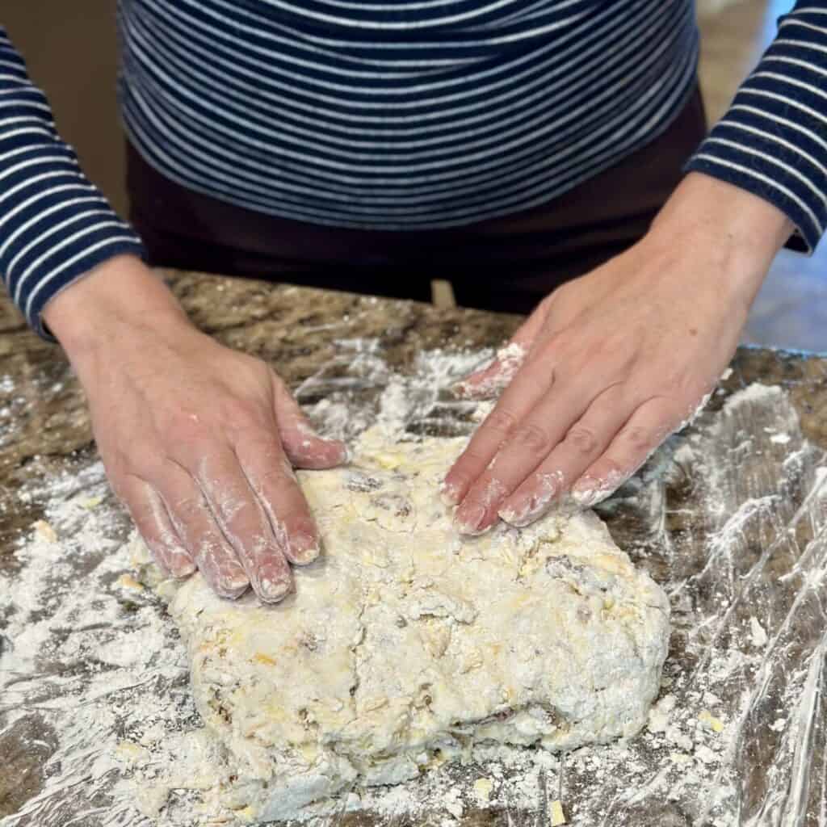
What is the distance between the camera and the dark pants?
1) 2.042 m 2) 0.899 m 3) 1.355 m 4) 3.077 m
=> 2)
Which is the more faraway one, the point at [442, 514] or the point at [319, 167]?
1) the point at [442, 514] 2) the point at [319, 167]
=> 2)
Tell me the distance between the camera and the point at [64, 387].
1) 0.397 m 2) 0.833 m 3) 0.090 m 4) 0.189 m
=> 2)
